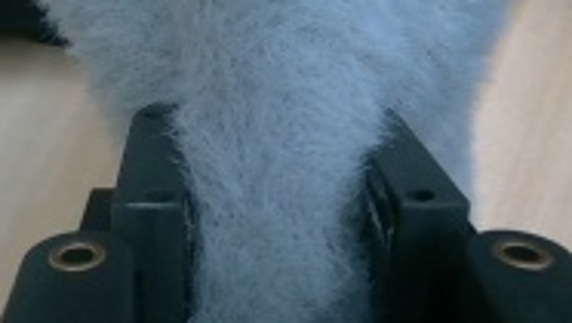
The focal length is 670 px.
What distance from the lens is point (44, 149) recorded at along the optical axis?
0.180m

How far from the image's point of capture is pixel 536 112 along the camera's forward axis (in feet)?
0.782

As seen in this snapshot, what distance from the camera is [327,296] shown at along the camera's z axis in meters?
0.089

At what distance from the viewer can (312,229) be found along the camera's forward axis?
3.56 inches

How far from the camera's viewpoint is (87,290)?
0.070 meters

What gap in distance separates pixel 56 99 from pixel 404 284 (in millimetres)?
131

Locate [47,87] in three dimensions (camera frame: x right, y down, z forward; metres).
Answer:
(-0.068, -0.021, 0.184)

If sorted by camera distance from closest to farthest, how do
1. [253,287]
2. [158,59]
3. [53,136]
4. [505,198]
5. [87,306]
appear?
[87,306] < [253,287] < [158,59] < [53,136] < [505,198]

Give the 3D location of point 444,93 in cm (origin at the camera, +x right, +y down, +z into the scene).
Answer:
(2.6, -1.1, 11.6)

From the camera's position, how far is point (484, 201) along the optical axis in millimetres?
222

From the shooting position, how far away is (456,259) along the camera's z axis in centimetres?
8.3

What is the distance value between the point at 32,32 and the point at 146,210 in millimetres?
116

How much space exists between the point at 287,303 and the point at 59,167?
0.368 feet

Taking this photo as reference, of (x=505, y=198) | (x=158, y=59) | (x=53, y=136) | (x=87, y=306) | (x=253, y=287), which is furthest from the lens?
(x=505, y=198)

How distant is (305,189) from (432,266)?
0.019 m

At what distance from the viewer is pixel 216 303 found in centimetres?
8.8

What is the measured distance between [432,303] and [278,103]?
0.033 m

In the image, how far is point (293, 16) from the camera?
9.6 cm

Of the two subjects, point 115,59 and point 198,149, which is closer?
point 198,149

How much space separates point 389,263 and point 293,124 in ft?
0.075

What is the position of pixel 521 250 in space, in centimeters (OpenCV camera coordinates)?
(2.8, 1.1, 8.3)

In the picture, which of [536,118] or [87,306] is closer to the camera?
[87,306]

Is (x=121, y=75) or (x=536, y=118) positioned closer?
(x=121, y=75)
